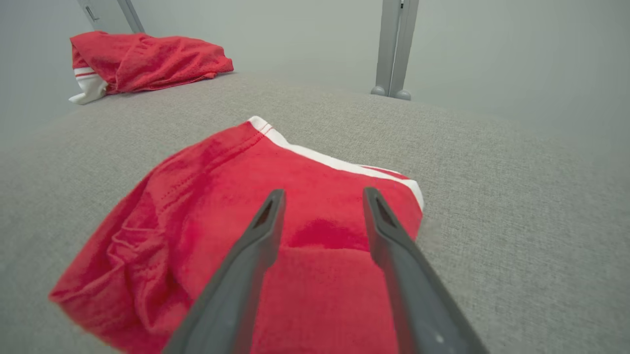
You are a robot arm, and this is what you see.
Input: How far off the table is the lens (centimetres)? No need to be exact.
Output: 15
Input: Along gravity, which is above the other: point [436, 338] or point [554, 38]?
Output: point [436, 338]
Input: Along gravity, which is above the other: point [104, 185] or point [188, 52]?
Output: point [188, 52]
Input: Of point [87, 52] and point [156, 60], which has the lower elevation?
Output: point [156, 60]
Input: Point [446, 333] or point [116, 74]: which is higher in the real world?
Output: point [446, 333]
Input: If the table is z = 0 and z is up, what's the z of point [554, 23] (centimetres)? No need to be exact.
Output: 4
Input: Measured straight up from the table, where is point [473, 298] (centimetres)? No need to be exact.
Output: 0
